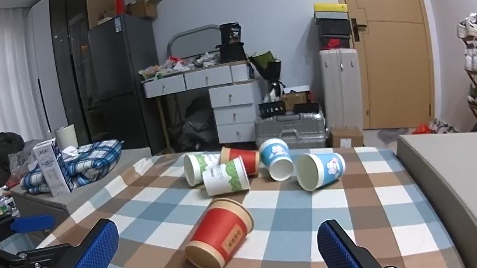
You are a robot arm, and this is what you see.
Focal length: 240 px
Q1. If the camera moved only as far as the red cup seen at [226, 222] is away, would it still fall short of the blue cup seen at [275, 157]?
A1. yes

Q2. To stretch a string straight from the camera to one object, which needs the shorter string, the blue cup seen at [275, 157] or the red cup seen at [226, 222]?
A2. the red cup

